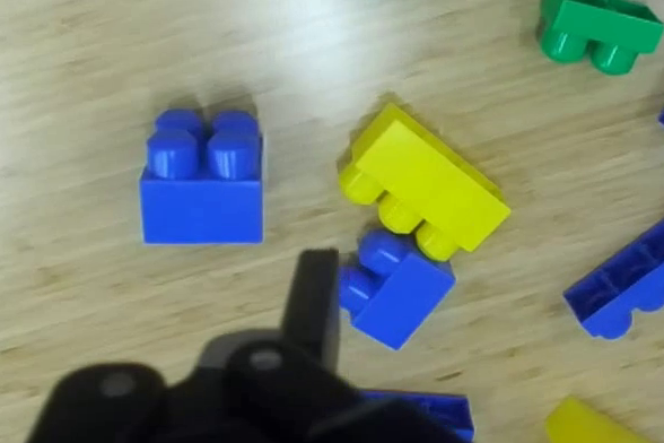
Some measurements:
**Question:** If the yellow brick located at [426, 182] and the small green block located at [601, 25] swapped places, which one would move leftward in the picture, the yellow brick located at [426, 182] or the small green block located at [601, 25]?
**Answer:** the small green block

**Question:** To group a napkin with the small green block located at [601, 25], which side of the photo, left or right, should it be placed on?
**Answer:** right

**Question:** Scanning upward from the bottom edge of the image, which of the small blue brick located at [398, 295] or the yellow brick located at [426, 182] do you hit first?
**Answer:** the small blue brick

